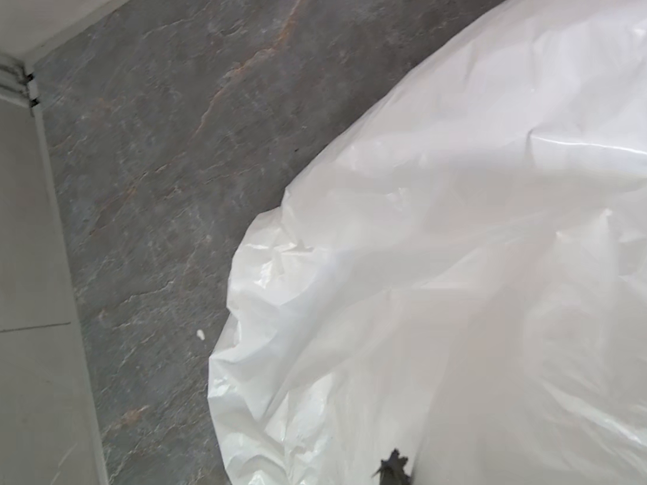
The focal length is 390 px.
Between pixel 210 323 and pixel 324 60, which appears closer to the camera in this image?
pixel 324 60

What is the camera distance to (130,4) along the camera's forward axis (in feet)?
1.522

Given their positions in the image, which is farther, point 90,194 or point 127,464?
point 90,194

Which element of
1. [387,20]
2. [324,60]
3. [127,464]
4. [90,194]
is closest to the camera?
[387,20]

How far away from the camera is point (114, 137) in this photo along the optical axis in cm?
46.5

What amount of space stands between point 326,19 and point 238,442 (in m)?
0.317

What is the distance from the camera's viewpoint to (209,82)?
0.411 meters

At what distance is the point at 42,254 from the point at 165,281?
219 millimetres

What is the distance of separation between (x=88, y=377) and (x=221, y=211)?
0.226 m

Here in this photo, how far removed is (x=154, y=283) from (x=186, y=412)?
4.78 inches

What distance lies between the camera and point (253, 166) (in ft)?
1.255

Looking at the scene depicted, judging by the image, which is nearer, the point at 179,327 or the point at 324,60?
the point at 324,60

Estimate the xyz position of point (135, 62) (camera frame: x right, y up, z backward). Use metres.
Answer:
(-0.180, 0.168, -0.456)

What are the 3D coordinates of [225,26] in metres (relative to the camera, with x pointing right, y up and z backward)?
(-0.085, 0.187, -0.406)

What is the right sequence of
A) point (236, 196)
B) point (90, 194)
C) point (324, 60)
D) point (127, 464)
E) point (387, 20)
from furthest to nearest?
point (90, 194), point (127, 464), point (236, 196), point (324, 60), point (387, 20)

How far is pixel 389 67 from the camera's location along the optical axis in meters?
0.325

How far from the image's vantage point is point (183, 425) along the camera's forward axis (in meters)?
0.405

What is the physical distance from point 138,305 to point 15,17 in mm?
327

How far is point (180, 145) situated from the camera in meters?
0.423

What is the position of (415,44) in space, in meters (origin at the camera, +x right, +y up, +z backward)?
(0.076, 0.148, -0.315)

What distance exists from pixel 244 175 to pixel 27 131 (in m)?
0.354

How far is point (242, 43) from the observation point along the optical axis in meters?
0.395

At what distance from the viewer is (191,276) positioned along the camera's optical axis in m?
0.410
